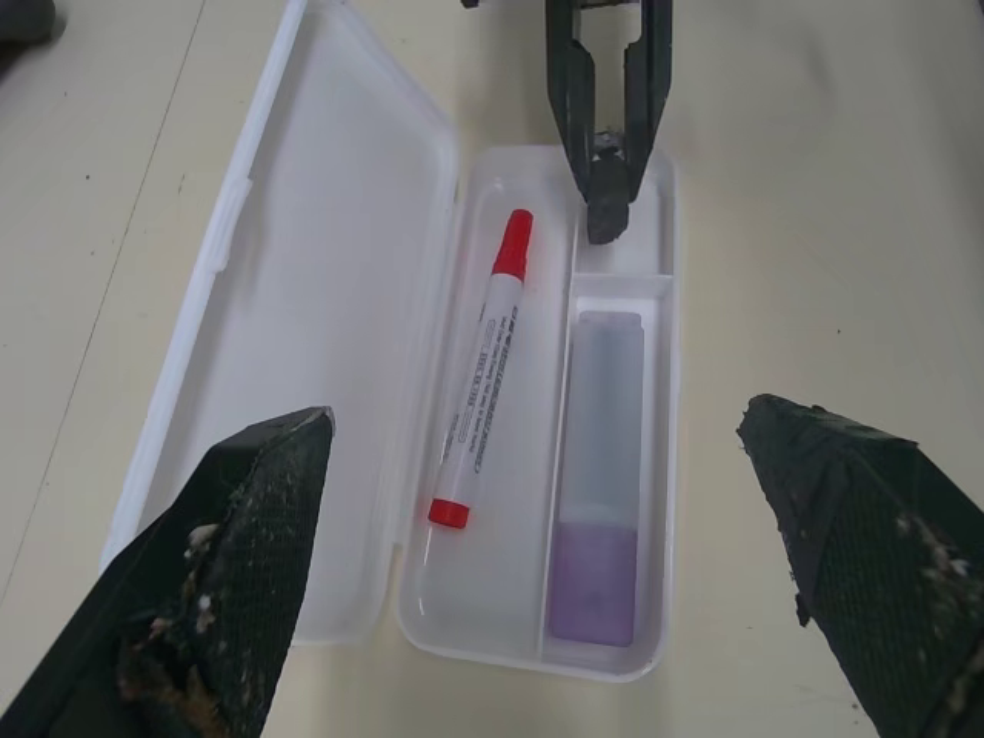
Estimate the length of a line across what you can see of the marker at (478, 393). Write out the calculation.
Physical size ≈ 12.7 cm
Edge pixels: (447, 526), (522, 211)
Size in the image = sqrt((522 - 447)^2 + (526 - 211)^2) = 324 px
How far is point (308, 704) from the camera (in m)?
0.200
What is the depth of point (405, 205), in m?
0.230
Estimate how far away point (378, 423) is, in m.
0.217
